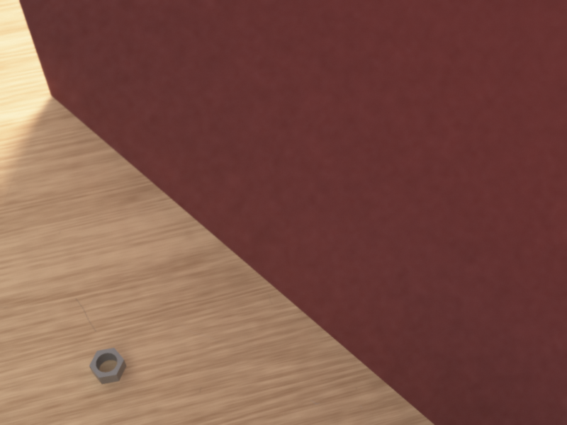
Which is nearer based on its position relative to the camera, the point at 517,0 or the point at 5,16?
the point at 517,0

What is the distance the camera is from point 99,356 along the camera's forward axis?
27.8 centimetres

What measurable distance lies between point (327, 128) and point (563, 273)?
0.214ft

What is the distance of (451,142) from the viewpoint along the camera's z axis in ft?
0.57

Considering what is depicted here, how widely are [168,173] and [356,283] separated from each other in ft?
0.30

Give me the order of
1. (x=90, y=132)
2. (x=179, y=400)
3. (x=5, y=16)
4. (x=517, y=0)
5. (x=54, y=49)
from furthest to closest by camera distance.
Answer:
1. (x=5, y=16)
2. (x=90, y=132)
3. (x=54, y=49)
4. (x=179, y=400)
5. (x=517, y=0)

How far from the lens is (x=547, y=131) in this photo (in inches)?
6.02

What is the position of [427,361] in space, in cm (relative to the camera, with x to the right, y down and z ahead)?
(4.0, 4.2, 24.4)

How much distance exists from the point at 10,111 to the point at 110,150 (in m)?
0.05

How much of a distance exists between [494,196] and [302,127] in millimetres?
59

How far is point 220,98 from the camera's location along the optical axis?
0.24 m

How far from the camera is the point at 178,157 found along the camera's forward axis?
290mm

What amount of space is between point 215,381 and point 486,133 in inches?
5.70

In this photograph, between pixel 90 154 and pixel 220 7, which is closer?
pixel 220 7

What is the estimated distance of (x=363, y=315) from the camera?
257 millimetres

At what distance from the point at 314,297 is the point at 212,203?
4.8 centimetres

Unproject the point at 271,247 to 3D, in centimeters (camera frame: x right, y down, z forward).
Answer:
(-0.4, 1.1, 27.8)

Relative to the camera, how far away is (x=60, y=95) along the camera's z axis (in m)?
0.34

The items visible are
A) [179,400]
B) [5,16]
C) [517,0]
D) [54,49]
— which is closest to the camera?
[517,0]

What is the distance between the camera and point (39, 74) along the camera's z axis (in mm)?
360

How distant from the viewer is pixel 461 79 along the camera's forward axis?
0.16 metres

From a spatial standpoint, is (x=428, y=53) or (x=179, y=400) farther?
(x=179, y=400)

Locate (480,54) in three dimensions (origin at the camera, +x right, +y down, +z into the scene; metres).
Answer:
(0.035, -0.028, 0.154)
